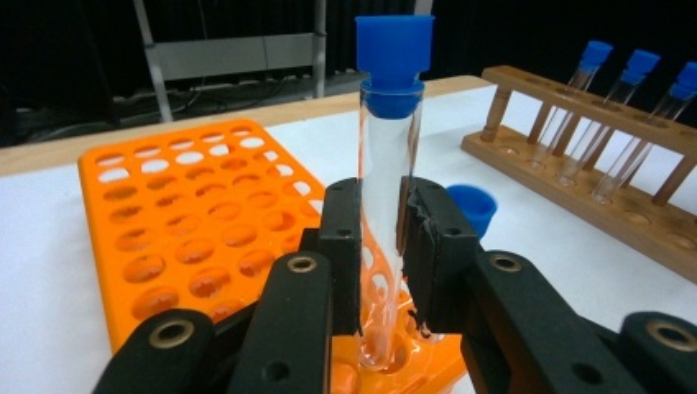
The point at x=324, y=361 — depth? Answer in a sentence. That's 4.9 centimeters.
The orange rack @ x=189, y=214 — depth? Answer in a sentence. That's 19.5 centimeters.
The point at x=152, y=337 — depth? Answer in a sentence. That's 5.7 centimeters.
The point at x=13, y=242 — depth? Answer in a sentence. That's 23.3 centimeters.
